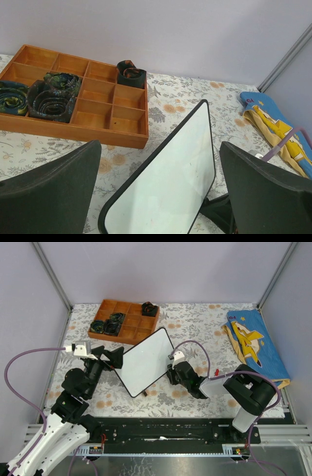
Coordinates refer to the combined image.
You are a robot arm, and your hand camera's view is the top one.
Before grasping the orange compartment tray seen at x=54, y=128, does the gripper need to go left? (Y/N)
Y.
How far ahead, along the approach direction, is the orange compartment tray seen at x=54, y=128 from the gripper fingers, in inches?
Close to 7.2in.
